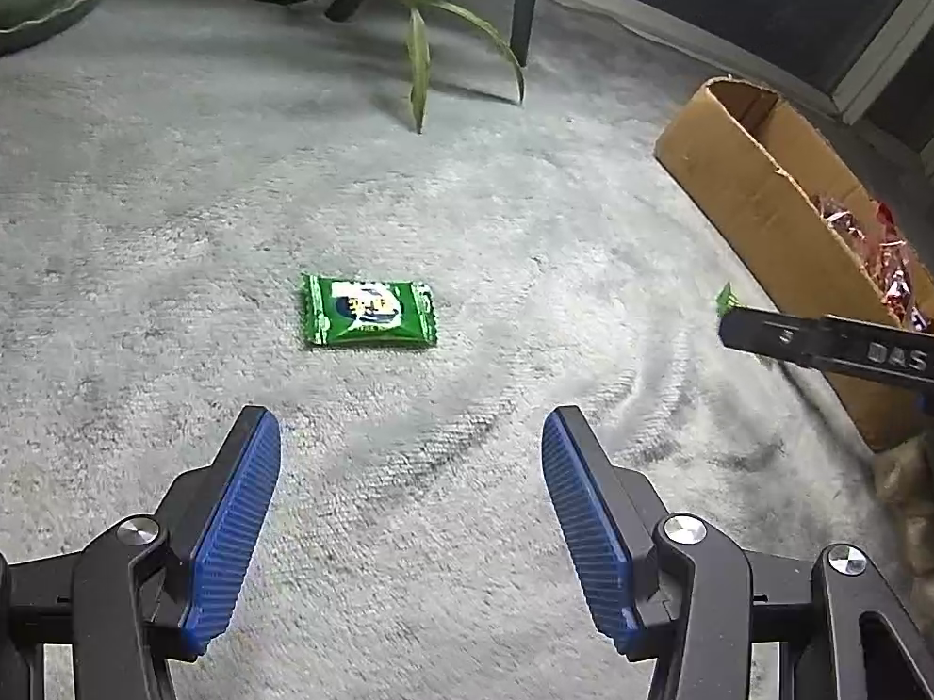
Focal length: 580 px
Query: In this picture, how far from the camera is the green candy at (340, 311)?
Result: about 7.6 in
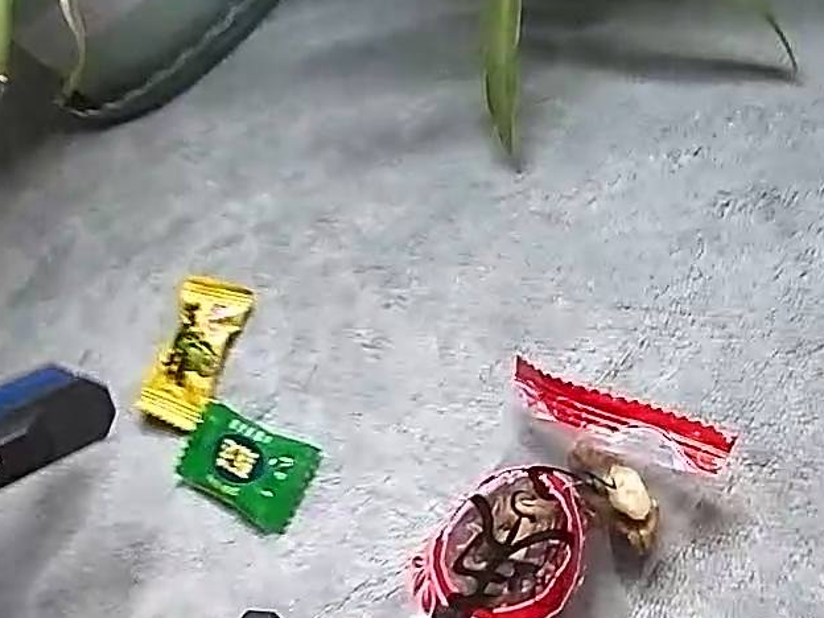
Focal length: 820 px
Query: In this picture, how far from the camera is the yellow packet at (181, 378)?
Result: about 9.5 in
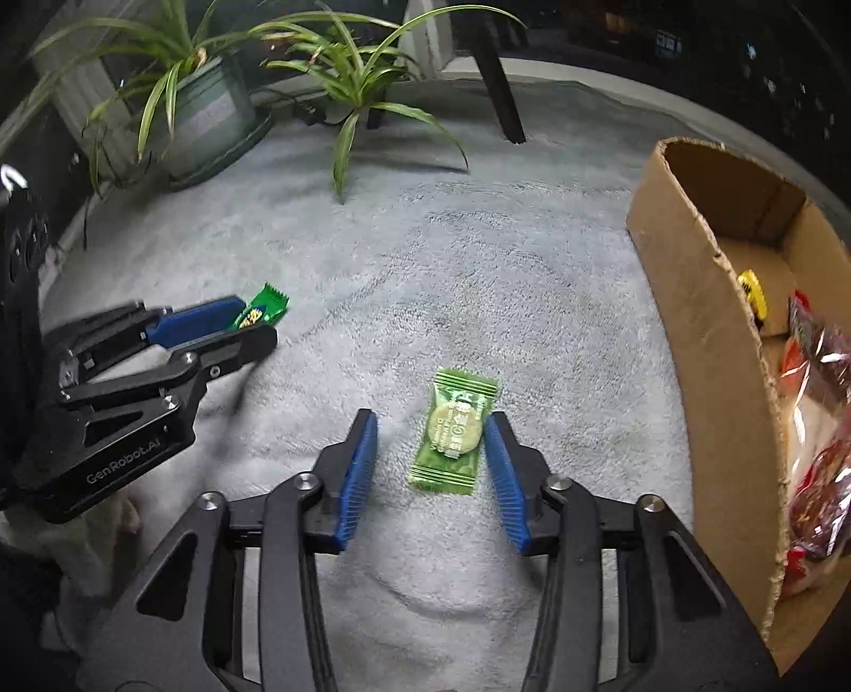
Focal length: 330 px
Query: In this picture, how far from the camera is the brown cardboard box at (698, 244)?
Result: about 3.3 in
